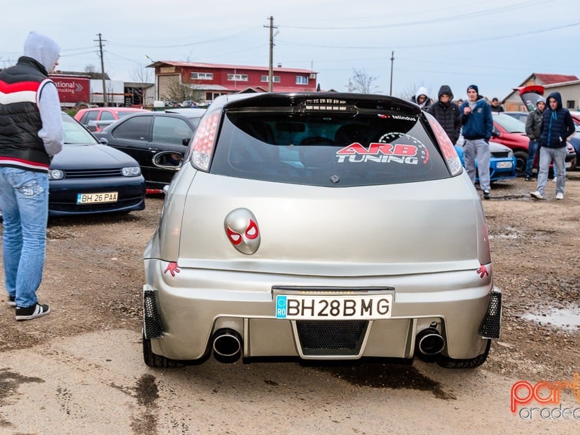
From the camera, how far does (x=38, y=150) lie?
14.4ft

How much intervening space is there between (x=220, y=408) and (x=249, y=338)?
0.41m

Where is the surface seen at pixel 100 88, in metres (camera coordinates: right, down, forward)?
(-19.27, -13.21, 68.65)

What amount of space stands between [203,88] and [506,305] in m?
68.7

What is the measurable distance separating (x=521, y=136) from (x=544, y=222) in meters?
6.77

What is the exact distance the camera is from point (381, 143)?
337cm

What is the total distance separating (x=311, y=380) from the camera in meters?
3.57

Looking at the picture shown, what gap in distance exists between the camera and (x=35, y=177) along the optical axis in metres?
4.39

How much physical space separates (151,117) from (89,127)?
42.1 inches

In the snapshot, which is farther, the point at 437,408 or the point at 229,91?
the point at 229,91

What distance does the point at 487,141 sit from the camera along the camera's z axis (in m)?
11.4

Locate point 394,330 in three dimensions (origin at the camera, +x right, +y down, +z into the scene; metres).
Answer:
(0.47, 0.51, 3.02)

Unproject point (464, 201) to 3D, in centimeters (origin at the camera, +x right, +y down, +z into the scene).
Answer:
(83, -8, 317)

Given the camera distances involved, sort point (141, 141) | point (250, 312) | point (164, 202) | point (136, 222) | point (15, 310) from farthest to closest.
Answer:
point (141, 141)
point (136, 222)
point (15, 310)
point (164, 202)
point (250, 312)

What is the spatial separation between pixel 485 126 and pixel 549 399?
844 centimetres

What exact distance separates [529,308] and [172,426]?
10.4 ft

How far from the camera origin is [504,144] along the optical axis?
15.5 m

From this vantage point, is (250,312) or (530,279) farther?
(530,279)

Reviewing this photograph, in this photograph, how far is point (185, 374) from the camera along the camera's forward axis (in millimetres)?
3588

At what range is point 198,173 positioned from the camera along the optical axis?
10.6 ft

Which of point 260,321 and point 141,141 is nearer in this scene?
point 260,321

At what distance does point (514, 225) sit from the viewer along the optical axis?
8929 millimetres

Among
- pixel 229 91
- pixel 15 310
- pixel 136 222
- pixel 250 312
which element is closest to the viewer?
pixel 250 312
